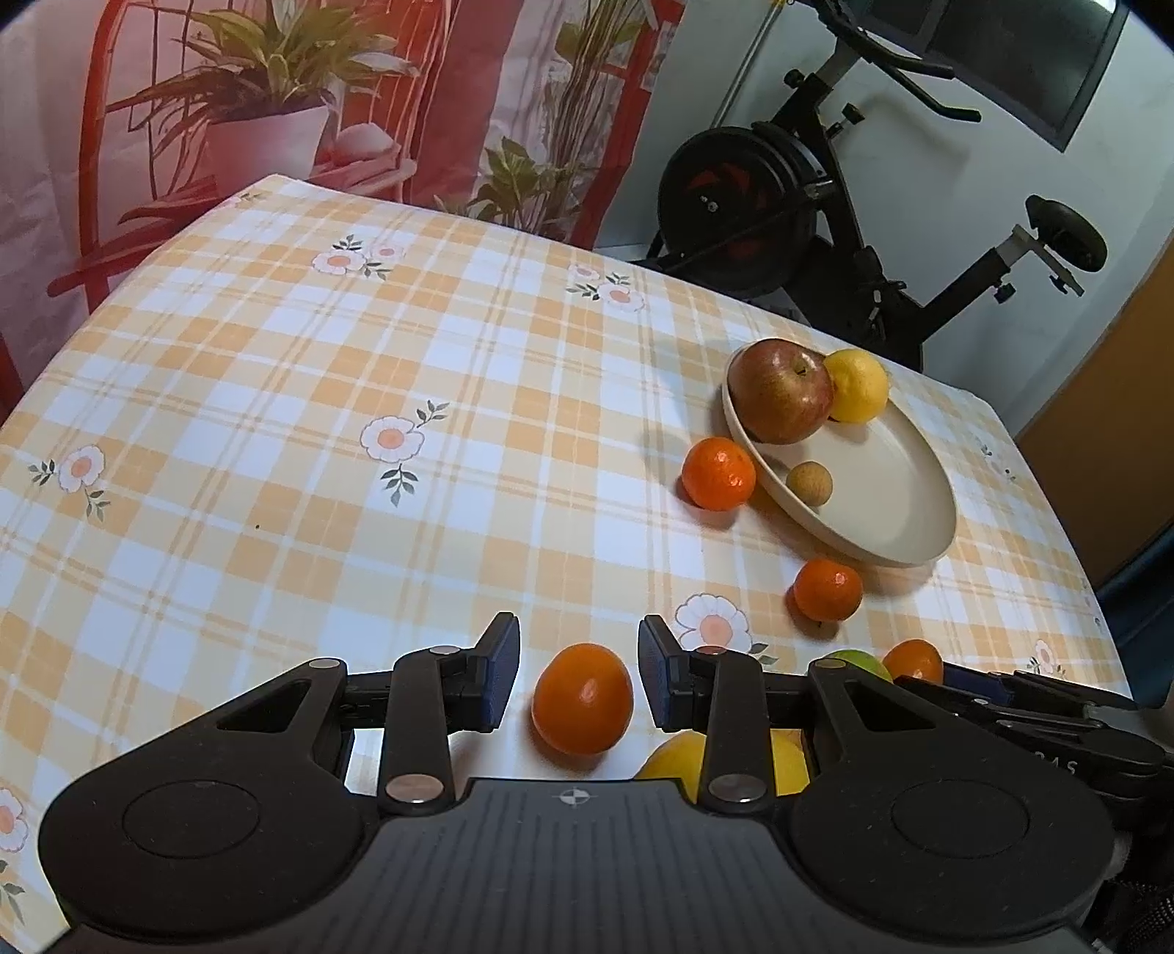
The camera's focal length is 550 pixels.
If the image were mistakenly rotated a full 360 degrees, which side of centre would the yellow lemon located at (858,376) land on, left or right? Right
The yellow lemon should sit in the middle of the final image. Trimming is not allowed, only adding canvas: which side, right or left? Right
